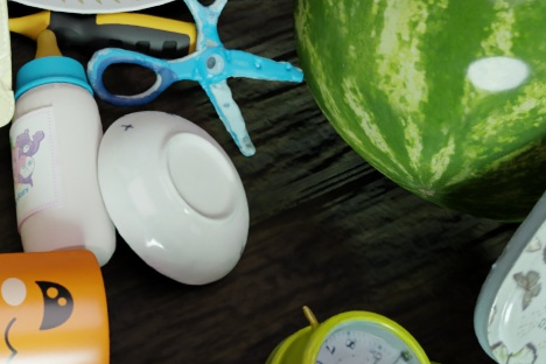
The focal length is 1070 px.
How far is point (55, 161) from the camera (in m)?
0.565
